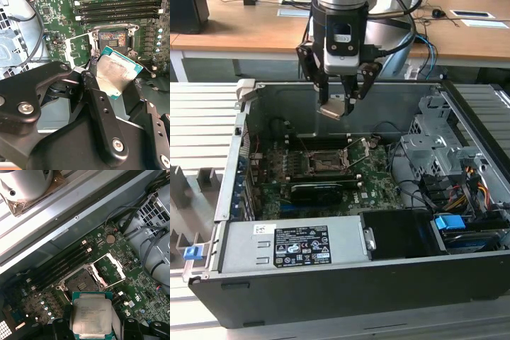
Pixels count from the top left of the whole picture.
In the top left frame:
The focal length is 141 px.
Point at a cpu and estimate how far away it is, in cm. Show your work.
Pixel: (114, 72)
Endpoints: (96, 64), (128, 82)
Span in pixels = √((128 - 96)² + (82 - 64)²) = 37 px
Actual span ≈ 4.0 cm
Depth = focal length · actual span / span in pixels = 141 · 4.0 / 37 = 15.2 cm
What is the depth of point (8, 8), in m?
0.269
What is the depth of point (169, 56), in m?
0.308
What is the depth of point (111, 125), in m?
0.070
